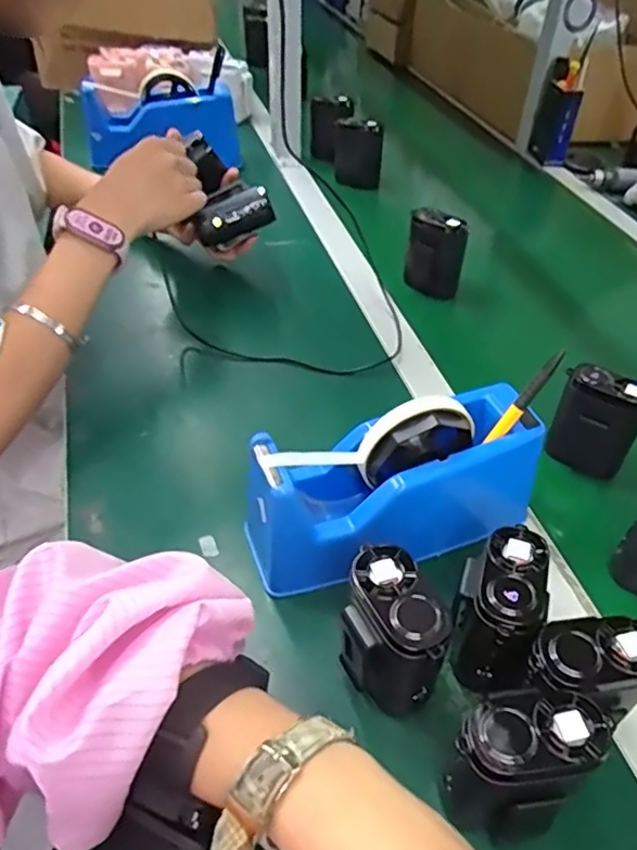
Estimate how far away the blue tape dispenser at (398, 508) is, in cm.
41.1
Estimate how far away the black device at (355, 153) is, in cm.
92.4
